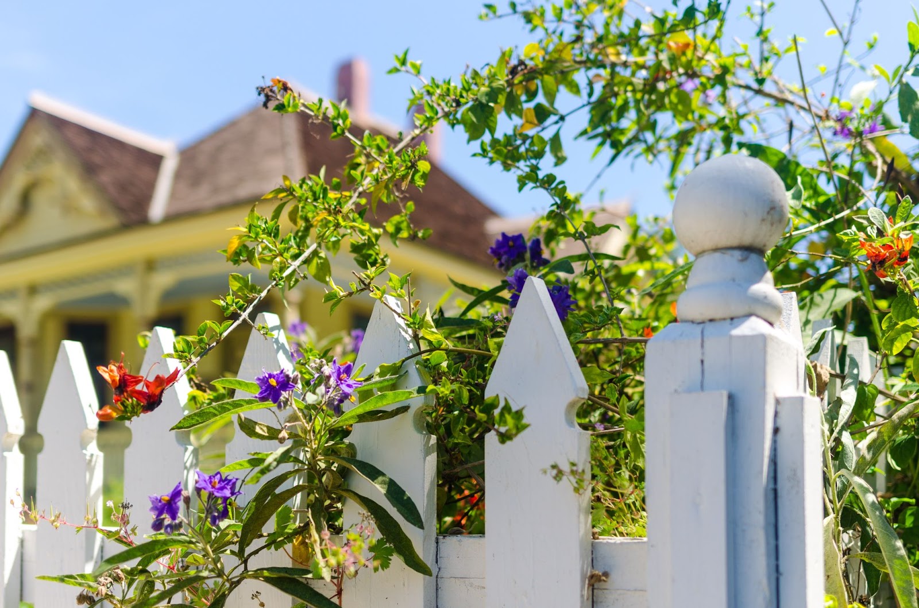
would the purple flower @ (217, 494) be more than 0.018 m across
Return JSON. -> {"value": true}
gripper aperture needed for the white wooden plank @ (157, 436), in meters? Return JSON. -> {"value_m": 0.07}
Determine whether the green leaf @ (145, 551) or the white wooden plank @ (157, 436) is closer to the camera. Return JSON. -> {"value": "green leaf"}
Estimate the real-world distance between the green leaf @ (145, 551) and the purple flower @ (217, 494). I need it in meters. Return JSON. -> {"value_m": 0.09}
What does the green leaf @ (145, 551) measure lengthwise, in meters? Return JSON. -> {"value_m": 0.10}
